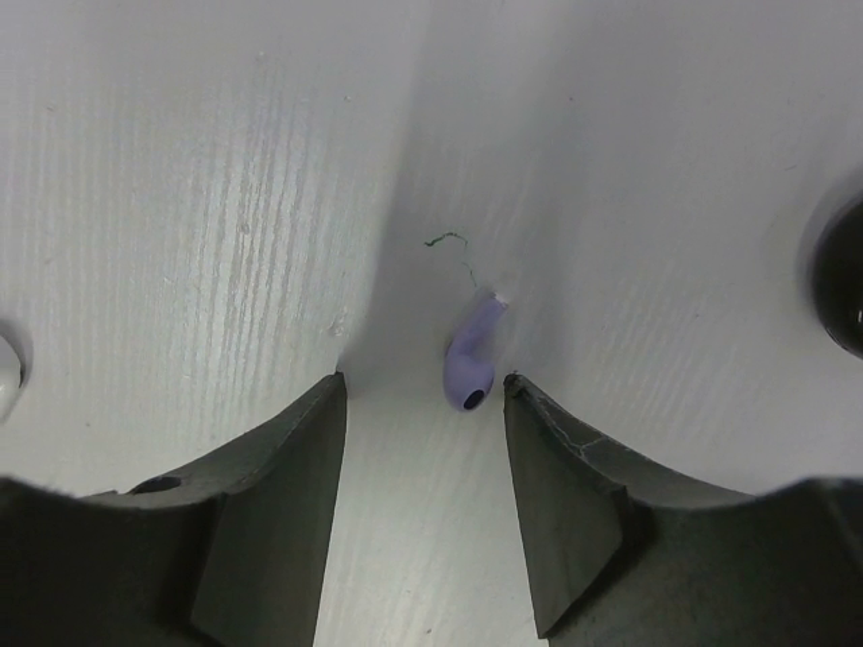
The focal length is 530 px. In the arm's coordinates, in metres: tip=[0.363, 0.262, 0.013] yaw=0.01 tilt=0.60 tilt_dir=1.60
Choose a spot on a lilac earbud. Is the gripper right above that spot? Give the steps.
Lilac earbud: at (468, 376)
Spot straight below the gripper: (425, 382)
Offset right in the picture ≈ 0.012 m
Offset up in the picture ≈ 0.003 m
Picture right, in the arm's axes = (cos(yaw), sin(yaw)) = (cos(0.01), sin(0.01)) = (1.000, 0.010)
Picture up, in the arm's axes = (-sin(yaw), cos(yaw)) = (-0.010, 1.000)
Move = offset right * picture right + offset up * picture up = 0.012 * (1.000, 0.010) + 0.003 * (-0.010, 1.000) = (0.012, 0.003) m
Target = tip + move = (0.363, 0.262) + (0.012, 0.003) = (0.375, 0.265) m
Length of the move = sqrt(0.012^2 + 0.003^2) = 0.012 m
Lined up (within 0.02 m)? 0.012 < 0.02, so yes
